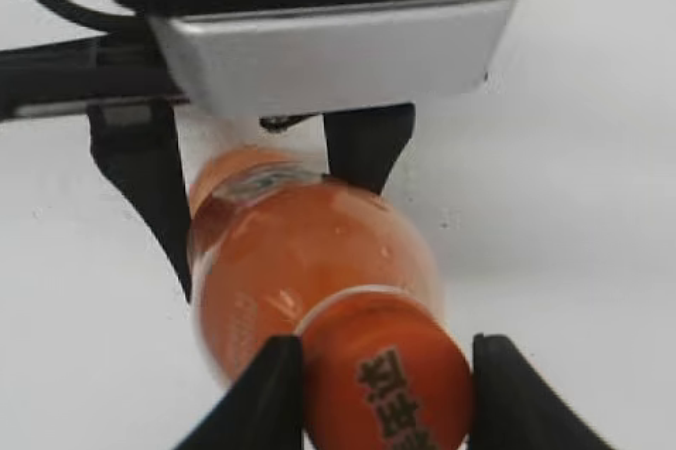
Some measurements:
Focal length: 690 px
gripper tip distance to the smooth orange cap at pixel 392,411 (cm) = 1.2
